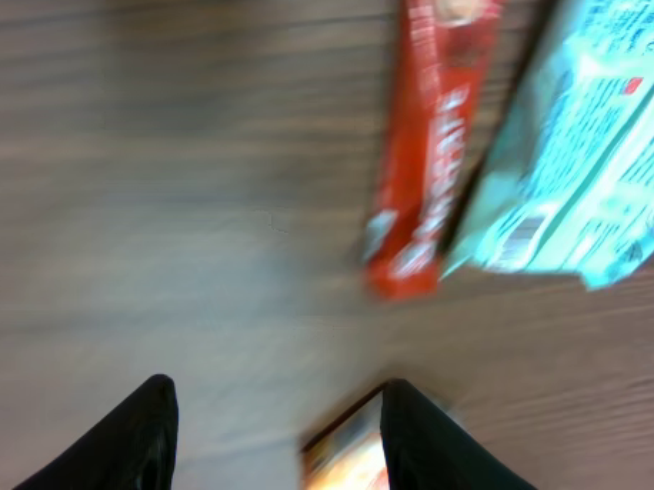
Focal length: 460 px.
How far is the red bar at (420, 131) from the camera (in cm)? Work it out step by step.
True size ≈ 2.7 cm
Edge pixels: (388, 125), (468, 141)
Size in pixels = √((468 - 388)² + (141 - 125)²) = 82 px
Distance from the camera = focal length · true size / size in pixels = 460 · 2.7 / 82 = 15.1 cm
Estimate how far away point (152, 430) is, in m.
0.077
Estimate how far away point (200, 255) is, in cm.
16.8
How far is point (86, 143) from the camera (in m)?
0.139
